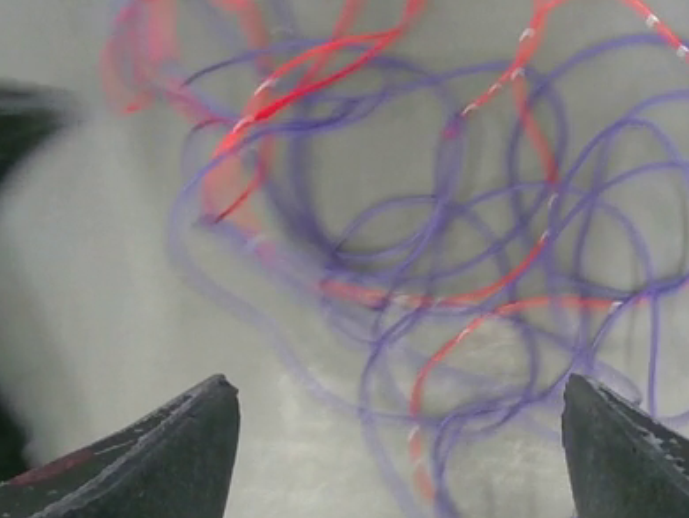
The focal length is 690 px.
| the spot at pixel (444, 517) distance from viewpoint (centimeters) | 29.7 |
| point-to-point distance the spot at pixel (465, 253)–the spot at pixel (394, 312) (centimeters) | 4.0 |
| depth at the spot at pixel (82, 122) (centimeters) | 35.4 |
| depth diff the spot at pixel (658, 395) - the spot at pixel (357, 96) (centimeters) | -3.8 |
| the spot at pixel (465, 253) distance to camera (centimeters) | 28.2 |
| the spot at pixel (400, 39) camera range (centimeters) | 28.4 |
